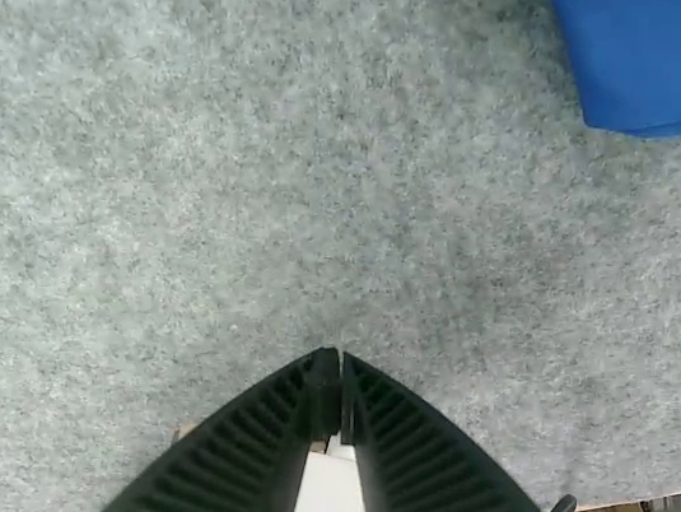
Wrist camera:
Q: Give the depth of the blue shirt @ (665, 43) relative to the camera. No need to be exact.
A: ~14 cm
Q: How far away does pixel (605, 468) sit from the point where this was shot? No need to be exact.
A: ~24 cm
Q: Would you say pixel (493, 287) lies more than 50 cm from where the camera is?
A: No
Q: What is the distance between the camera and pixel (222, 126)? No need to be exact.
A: ~19 cm
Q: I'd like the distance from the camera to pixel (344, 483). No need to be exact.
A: ~25 cm
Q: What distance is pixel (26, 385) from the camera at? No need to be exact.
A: ~25 cm
